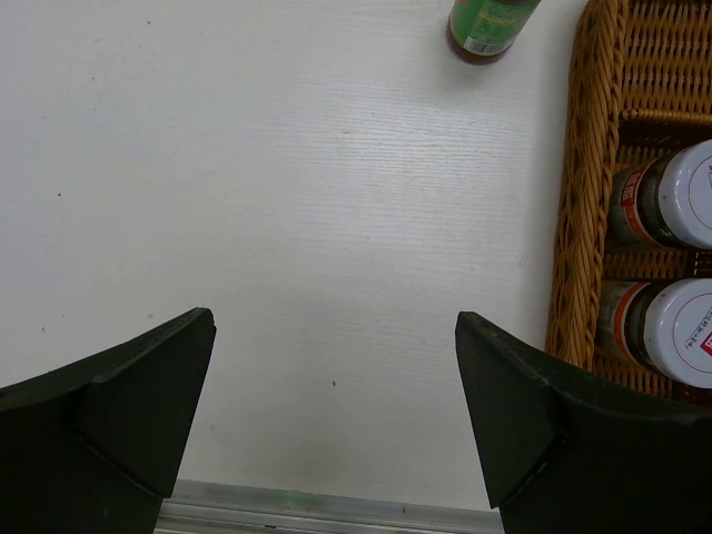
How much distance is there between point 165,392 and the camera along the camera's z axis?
11.4 cm

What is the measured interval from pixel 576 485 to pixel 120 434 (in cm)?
8.8

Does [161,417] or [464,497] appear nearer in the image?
[161,417]

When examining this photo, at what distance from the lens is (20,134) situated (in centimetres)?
35.8

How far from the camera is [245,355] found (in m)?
0.353

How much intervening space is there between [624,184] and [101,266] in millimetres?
393

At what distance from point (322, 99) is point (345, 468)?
29.7 centimetres

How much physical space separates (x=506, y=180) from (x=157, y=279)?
291mm

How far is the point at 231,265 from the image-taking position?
0.352 meters

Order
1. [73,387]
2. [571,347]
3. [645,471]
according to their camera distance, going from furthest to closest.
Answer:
1. [571,347]
2. [73,387]
3. [645,471]

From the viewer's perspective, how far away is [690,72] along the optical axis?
0.330 meters

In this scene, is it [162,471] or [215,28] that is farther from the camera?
[215,28]

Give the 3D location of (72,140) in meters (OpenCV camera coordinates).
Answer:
(-0.227, -0.107, 0.356)

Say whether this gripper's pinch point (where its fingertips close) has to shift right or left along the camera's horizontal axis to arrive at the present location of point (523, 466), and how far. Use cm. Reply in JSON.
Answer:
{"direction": "right", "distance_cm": 4.2}

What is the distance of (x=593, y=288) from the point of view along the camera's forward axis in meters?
0.284

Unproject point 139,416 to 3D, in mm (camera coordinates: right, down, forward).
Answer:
(-48, 34, 100)

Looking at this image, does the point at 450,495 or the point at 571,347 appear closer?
the point at 571,347

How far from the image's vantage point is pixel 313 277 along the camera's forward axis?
0.350 meters

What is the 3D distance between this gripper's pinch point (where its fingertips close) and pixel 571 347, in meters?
0.207

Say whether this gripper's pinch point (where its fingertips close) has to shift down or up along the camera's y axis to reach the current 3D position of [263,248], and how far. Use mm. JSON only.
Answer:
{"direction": "up", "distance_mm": 35}

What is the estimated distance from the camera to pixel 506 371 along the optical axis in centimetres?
10.0

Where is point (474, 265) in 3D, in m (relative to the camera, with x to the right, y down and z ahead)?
(0.100, -0.005, 0.345)

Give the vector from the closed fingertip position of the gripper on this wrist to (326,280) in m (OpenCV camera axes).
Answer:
(-0.012, -0.009, 0.200)

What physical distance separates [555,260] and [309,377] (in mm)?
214

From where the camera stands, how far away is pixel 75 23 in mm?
355

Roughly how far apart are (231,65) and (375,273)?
0.203m

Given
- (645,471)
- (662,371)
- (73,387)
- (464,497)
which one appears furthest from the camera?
(464,497)
